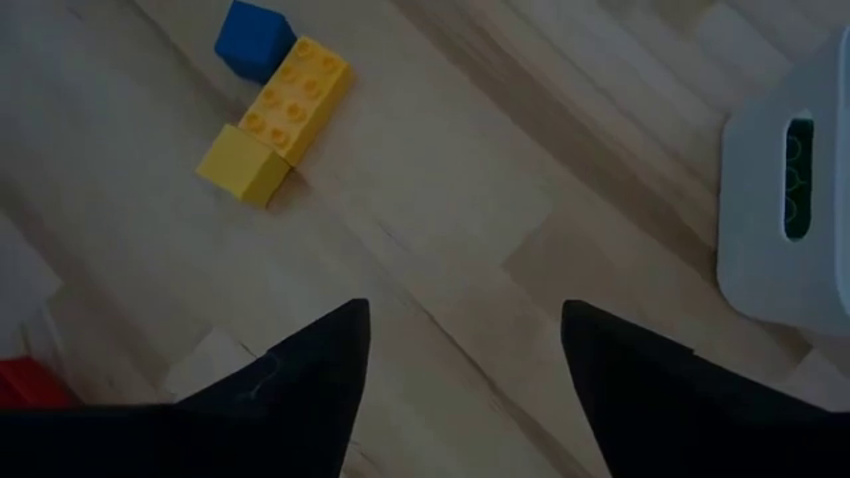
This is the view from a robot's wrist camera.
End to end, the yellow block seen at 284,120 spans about 60 mm.
